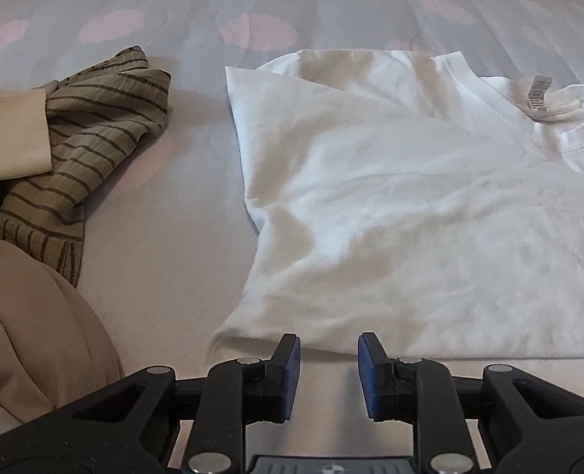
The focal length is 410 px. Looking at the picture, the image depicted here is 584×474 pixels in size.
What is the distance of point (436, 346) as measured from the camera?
18.6cm

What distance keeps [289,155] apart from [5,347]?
18.3 cm

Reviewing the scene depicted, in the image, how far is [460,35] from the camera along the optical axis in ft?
1.270

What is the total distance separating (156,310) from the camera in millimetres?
187

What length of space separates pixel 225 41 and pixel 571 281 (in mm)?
314

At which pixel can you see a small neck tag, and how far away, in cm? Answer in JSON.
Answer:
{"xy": [538, 94], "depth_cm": 31.2}

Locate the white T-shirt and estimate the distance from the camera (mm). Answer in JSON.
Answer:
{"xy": [440, 230], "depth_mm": 226}

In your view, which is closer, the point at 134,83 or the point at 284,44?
the point at 134,83

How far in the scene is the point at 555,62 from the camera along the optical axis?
1.312ft

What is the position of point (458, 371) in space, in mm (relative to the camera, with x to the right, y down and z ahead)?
(78, 64, 180)

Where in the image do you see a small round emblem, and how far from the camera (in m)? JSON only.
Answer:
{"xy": [330, 470], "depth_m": 0.058}

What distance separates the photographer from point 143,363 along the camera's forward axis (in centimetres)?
17.1

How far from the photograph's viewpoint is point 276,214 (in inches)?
8.59

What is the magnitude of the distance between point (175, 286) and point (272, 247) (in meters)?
0.051

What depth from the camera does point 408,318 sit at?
0.635 ft

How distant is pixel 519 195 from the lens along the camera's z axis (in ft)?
0.823

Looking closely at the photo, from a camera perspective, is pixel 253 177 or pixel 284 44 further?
pixel 284 44

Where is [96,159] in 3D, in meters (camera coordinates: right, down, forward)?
(-0.108, -0.043, 0.210)

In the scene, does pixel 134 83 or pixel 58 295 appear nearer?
pixel 58 295

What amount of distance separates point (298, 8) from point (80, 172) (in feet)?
0.920
